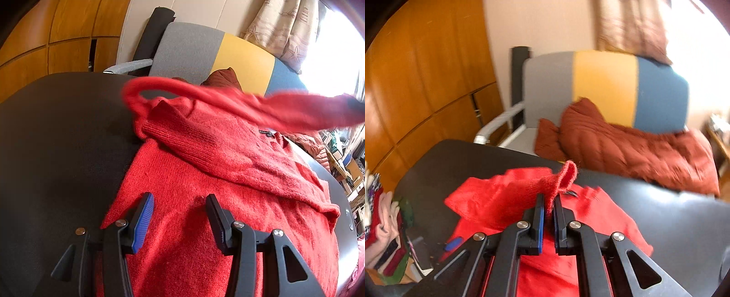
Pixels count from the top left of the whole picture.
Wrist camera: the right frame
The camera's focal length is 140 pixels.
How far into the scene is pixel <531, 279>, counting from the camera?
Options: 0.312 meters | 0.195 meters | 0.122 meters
0.195 meters
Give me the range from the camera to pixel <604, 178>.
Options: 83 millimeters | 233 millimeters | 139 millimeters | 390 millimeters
390 millimeters
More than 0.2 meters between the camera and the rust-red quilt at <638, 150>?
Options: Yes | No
Yes
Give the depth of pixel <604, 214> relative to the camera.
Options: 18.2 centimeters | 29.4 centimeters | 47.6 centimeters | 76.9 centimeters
29.4 centimeters
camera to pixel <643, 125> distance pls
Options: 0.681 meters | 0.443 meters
0.681 meters
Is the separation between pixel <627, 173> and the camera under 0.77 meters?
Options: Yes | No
Yes
